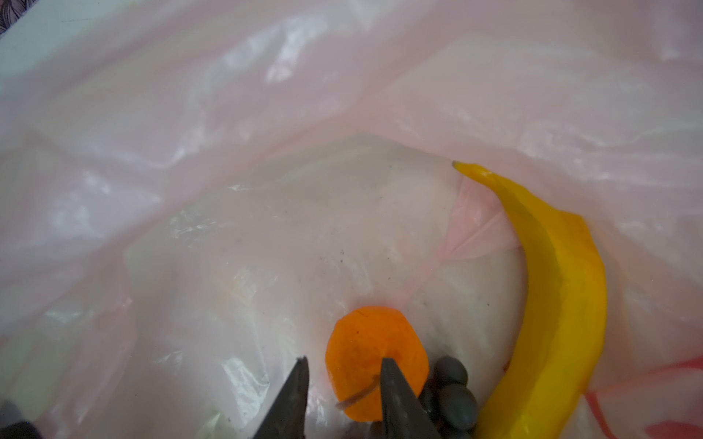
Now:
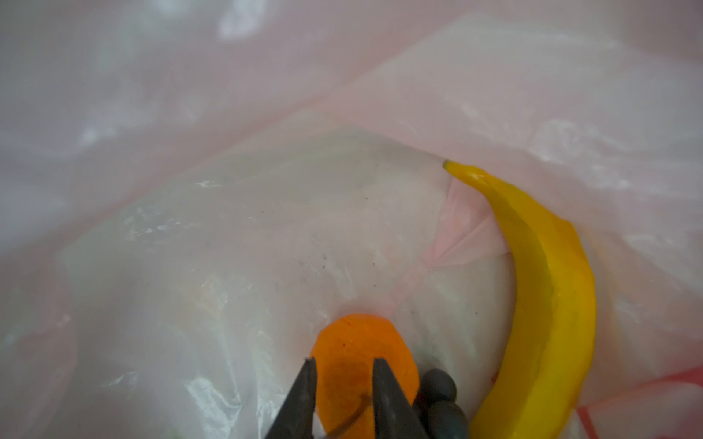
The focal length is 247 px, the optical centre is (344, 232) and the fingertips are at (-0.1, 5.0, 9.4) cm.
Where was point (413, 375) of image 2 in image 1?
[422, 359]
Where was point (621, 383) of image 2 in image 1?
[631, 371]
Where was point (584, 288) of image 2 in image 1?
[593, 279]
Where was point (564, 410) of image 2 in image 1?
[573, 395]
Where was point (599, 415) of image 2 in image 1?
[607, 400]
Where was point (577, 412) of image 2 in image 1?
[585, 398]
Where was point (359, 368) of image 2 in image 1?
[371, 353]
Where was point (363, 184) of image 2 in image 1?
[378, 184]
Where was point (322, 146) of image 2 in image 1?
[339, 151]
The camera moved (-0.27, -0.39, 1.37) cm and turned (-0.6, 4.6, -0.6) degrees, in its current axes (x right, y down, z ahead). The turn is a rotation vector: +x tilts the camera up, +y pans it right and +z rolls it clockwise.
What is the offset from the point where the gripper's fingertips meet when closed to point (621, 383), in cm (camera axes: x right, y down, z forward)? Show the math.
Same point in image 1: (631, 371)
Lens distortion: small
Without the rotation = (631, 371) rotated by (0.6, -4.6, 0.6) degrees = (586, 359)
Shift in x = 586 - 621 = -35 px
Pixels from centre = 586 - 344 = 242 px
Depth = (focal length * move right - pixels from centre * move ahead) / shift = (247 * (-0.27) - 242 * 1.37) / (-35) = (-66.69 - 331.54) / (-35) = -398.23 / (-35) = 11.4 cm
Right of the camera ~ 12.9 cm
Down from the camera ~ 6.5 cm
Offset = (right, down, depth) - fingertips = (12.9, 6.5, 11.4) - (-0.1, 5.0, 9.4) = (13.0, 1.5, 2.0) cm
Is that point where the fingertips would close? no
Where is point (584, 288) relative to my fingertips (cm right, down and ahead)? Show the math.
Same point in image 1: (593, 279)
Lens distortion: small
Without the rotation = (593, 279) rotated by (0.6, -4.6, 0.6) degrees = (555, 275)
Shift in x = 555 - 584 = -29 px
Pixels from centre = 555 - 344 = 211 px
Depth = (focal length * move right - pixels from centre * move ahead) / shift = (247 * (-0.27) - 211 * 1.37) / (-29) = (-66.69 - 289.07) / (-29) = -355.76 / (-29) = 12.3 cm
Right of the camera ~ 12.0 cm
Down from the camera ~ 2.6 cm
Offset = (right, down, depth) - fingertips = (12.0, 2.6, 12.3) - (-0.1, 5.0, 9.4) = (12.1, -2.4, 2.9) cm
Is that point where the fingertips would close? no
